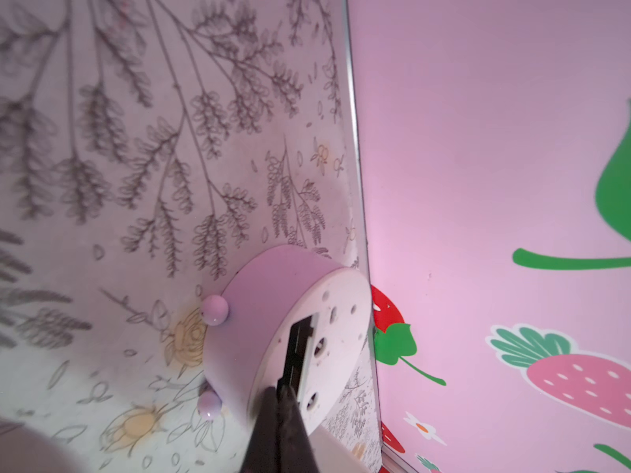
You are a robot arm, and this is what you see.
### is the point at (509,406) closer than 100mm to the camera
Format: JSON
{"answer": false}

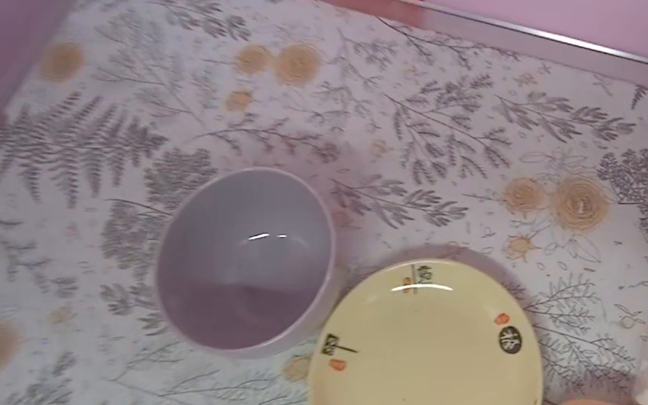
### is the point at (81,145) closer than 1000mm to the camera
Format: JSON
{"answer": true}

